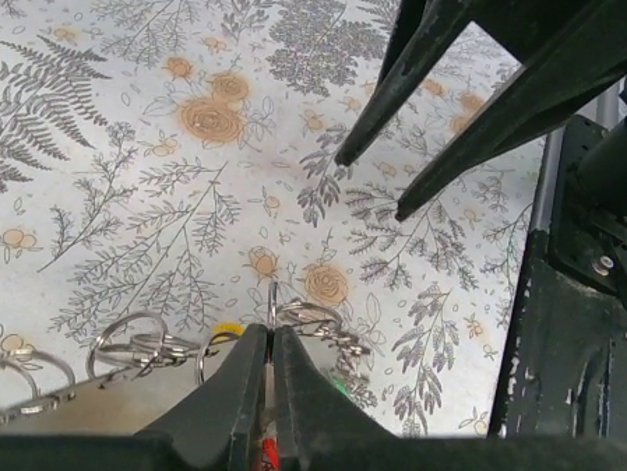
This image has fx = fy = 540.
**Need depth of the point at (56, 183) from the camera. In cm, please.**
29.7 cm

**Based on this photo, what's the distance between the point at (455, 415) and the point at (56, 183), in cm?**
25.4 cm

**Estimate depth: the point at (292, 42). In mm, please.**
455 mm

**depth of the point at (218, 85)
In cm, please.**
39.2 cm

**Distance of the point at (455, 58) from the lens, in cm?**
52.7 cm

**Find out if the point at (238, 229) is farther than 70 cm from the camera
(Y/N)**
N

